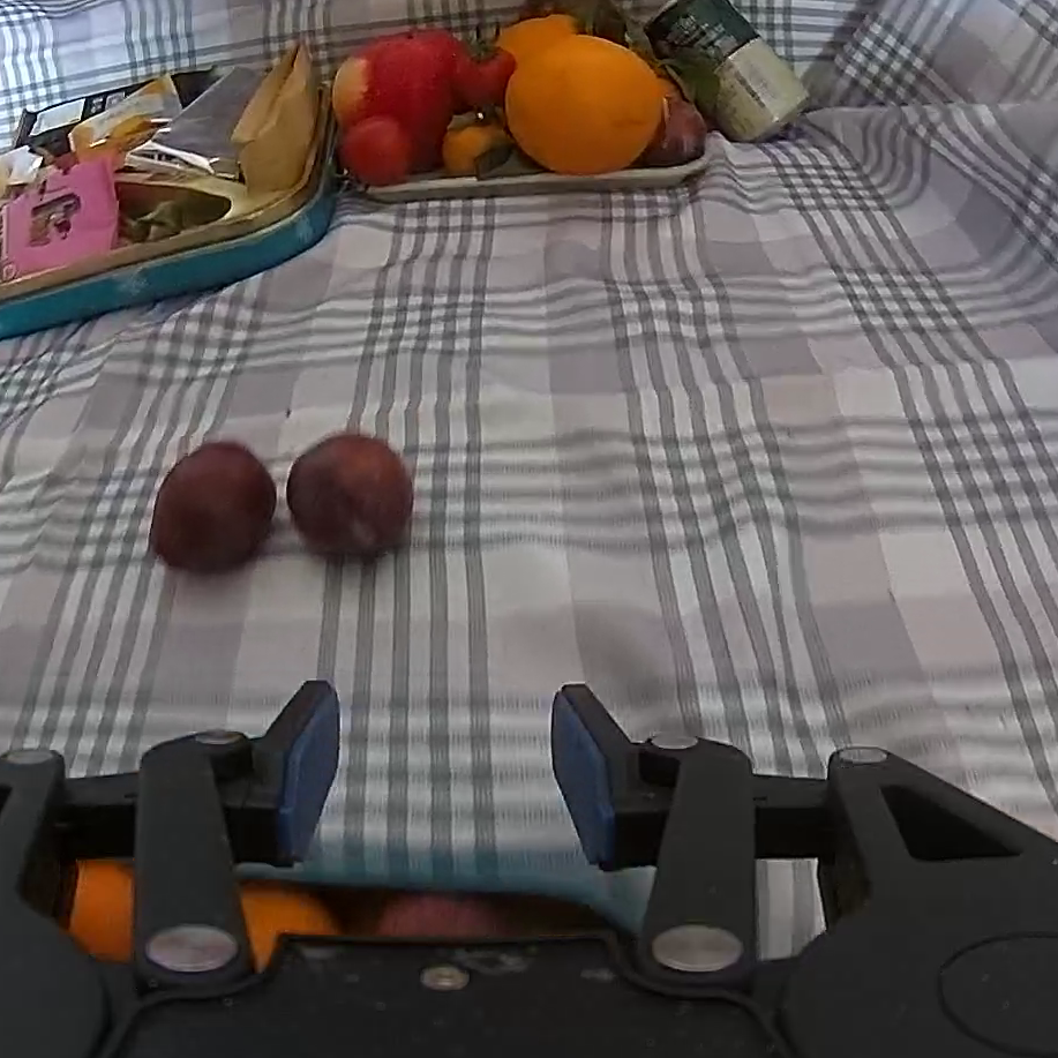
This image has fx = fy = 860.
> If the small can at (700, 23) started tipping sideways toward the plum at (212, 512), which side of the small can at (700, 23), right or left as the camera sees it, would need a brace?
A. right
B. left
B
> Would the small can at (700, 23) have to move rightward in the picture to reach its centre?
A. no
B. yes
A
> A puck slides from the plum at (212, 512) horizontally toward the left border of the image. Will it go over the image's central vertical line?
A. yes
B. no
B
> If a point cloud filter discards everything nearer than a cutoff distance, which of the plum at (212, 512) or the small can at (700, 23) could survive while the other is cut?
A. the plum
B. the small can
B
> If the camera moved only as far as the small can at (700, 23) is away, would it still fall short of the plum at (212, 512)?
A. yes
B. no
B
